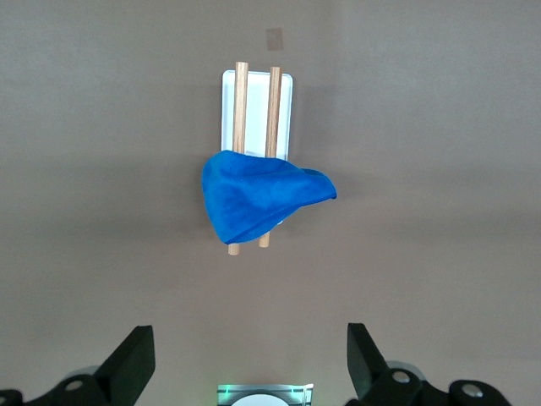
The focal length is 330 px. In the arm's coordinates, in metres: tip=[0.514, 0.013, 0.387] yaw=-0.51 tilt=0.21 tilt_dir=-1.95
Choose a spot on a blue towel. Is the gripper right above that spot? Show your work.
Blue towel: at (250, 192)
Going straight down, the gripper lands at: (258, 195)
Gap right in the image ≈ -0.009 m
Gap up in the image ≈ 0.005 m
Image right, in the arm's axes = (cos(yaw), sin(yaw)) = (cos(-0.51), sin(-0.51)) = (0.873, -0.488)
Image up, in the arm's axes = (-sin(yaw), cos(yaw)) = (0.488, 0.873)
Move = gap right * image right + gap up * image up = -0.009 * (0.873, -0.488) + 0.005 * (0.488, 0.873) = (-0.005, 0.009) m
Goal = tip + move = (0.514, 0.013) + (-0.005, 0.009) = (0.509, 0.022) m
Length of the move = sqrt((-0.005)^2 + 0.009^2) = 0.010 m
Lined up (within 0.02 m)? 0.010 < 0.02, so yes
